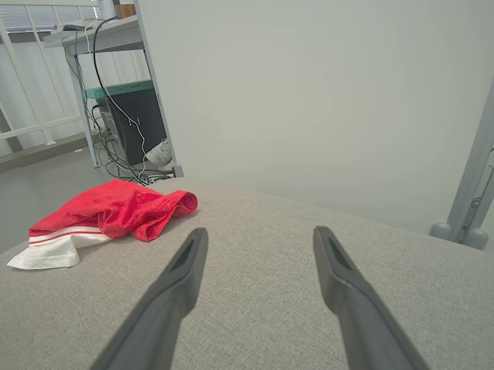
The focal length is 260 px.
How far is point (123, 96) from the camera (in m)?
1.68
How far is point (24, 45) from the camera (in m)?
2.00
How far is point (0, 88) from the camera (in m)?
1.97
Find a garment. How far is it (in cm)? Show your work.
Position in the image: (119, 208)
Edges: (29, 243), (188, 191)
Apparent size = √((188 - 29)² + (243 - 191)²) = 167 px
Physical size ≈ 26.8 cm
Distance from the camera = focal length × physical size / apparent size = 260 × 26.8 / 167 = 41.7 cm
